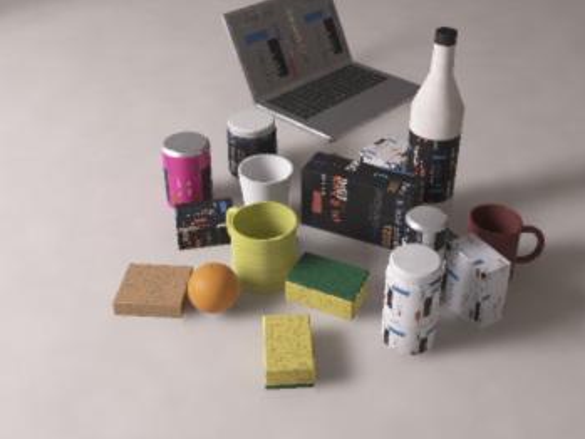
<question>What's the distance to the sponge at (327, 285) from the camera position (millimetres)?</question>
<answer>908 millimeters.</answer>
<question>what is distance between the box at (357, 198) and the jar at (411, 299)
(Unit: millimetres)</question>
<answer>234 millimeters.</answer>
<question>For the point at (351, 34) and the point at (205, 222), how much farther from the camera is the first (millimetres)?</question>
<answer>700 millimeters.</answer>
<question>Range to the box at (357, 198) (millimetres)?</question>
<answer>1004 millimeters.</answer>
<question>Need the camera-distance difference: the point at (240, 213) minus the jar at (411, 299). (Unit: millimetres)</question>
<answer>153 millimeters.</answer>
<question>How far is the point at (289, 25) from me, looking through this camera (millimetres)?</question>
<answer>1440 millimeters.</answer>
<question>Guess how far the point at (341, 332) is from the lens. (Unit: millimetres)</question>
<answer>897 millimeters.</answer>
